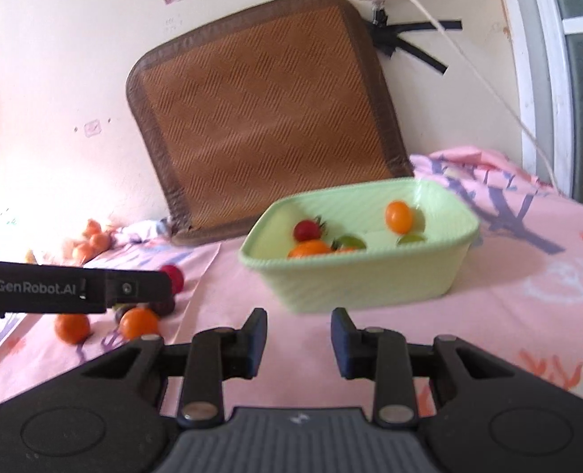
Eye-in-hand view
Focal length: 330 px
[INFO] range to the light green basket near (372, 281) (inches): 8.3
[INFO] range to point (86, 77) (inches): 17.7
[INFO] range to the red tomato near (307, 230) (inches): 13.2
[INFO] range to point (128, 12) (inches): 16.1
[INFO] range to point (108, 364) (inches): 2.7
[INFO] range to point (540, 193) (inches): 13.2
